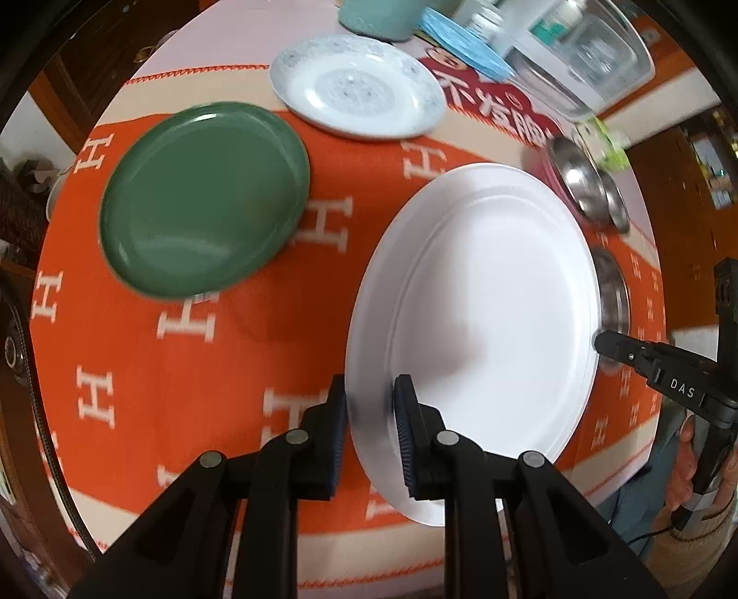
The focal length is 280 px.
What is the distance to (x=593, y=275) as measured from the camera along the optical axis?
165 millimetres

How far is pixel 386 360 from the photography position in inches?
4.43

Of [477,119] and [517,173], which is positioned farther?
[477,119]

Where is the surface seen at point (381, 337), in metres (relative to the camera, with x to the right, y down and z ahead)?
(0.005, 0.010, 0.111)

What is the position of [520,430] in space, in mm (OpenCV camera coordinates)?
(99, 76, 152)

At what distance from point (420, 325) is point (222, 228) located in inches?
6.05

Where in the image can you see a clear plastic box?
(582,50)

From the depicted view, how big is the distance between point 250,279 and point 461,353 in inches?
5.66

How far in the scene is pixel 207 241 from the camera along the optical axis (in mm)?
175

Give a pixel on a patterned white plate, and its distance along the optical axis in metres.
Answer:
(355, 87), 0.224 metres

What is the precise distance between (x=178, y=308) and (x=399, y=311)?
0.154m

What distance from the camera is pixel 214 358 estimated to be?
172 millimetres

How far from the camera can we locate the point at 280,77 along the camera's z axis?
0.187 meters

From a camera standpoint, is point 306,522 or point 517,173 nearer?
point 517,173

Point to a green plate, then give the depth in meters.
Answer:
[203, 194], 0.176 meters

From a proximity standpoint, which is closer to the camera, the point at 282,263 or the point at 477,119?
the point at 282,263

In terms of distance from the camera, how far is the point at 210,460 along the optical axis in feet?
0.204

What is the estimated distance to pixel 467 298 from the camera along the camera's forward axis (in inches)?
5.34

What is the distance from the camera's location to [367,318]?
10.9 cm

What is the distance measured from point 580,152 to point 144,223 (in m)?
0.468

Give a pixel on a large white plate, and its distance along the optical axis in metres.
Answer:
(489, 318), 0.142 metres
